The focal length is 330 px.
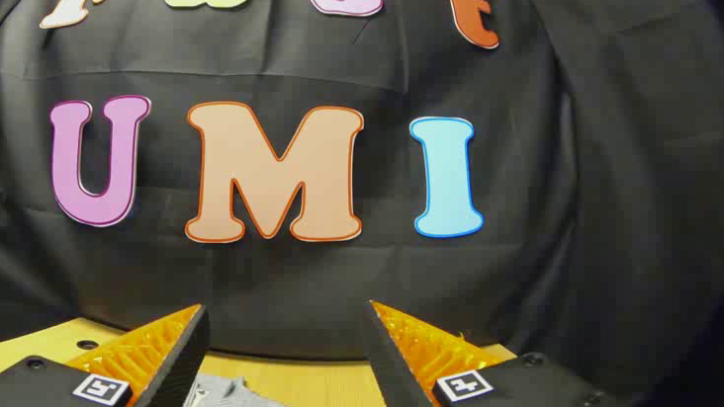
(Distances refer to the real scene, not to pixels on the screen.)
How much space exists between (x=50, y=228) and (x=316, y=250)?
24.62 inches

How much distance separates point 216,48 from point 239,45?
0.055 m

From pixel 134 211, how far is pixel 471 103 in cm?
84.6

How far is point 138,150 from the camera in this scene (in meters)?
0.527

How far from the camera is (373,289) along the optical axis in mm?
644

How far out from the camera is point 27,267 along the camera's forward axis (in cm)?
42.4

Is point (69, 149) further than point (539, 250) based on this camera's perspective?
No

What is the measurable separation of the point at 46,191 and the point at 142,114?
326 mm

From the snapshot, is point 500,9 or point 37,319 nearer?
point 37,319

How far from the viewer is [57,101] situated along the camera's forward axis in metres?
0.437

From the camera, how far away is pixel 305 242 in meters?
0.618

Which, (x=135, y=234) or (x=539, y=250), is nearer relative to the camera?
(x=135, y=234)

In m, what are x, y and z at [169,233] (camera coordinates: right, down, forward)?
(-0.382, 0.079, 0.555)

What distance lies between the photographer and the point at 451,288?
0.675m

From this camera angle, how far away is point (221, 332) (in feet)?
1.945

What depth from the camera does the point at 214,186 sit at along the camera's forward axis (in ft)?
1.863

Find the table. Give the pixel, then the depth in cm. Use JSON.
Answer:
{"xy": [314, 385], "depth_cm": 53.6}

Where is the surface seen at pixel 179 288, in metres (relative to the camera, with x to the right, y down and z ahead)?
(-0.370, 0.218, 0.568)
